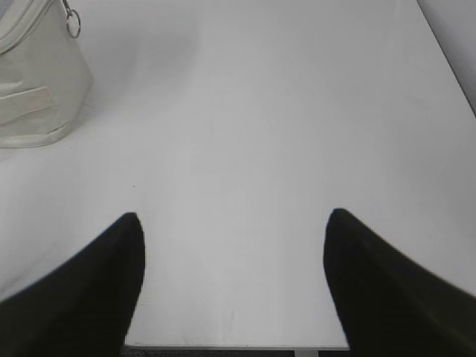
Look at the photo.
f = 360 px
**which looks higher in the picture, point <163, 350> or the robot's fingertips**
The robot's fingertips

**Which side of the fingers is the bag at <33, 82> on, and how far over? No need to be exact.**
Left: 8 in

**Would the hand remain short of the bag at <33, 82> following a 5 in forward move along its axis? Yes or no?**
Yes

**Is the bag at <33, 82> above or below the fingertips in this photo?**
Above

